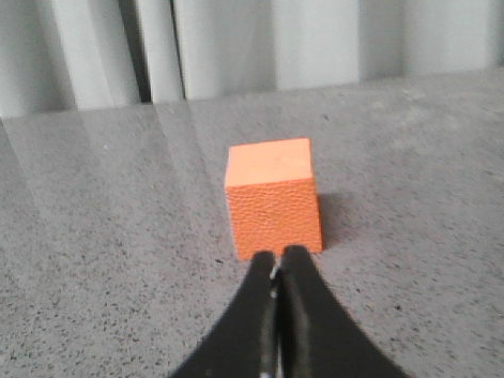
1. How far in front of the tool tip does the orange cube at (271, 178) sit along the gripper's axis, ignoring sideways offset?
Estimated 21.1 centimeters.
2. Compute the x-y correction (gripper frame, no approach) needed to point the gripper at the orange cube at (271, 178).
You'd move 0.9 centimeters to the left and 6.8 centimeters down.
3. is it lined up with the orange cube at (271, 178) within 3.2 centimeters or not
no
